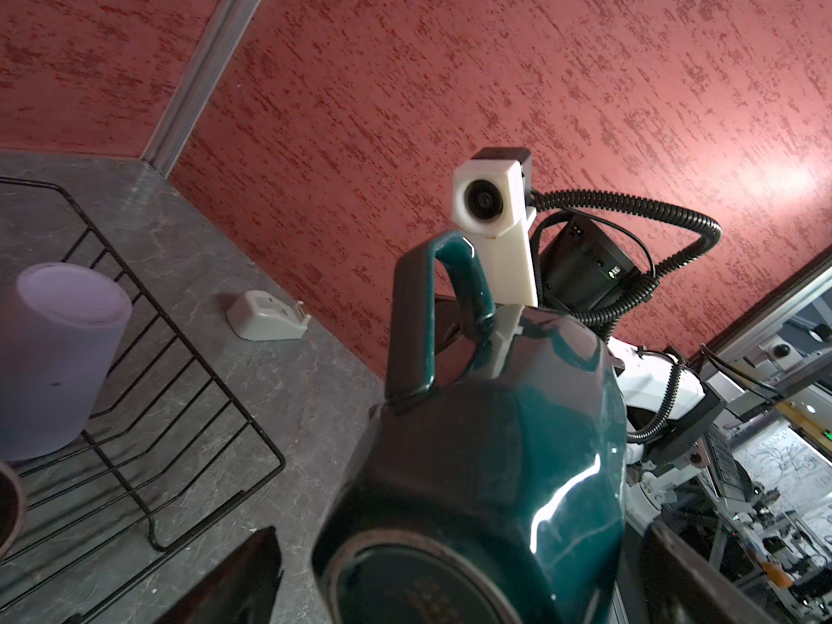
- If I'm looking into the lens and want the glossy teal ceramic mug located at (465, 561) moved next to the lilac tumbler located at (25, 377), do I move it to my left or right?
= right
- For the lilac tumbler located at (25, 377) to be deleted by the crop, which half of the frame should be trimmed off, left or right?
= left
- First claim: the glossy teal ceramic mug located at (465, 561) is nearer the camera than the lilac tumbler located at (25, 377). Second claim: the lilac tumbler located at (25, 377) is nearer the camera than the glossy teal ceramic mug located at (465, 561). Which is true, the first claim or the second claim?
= the first claim
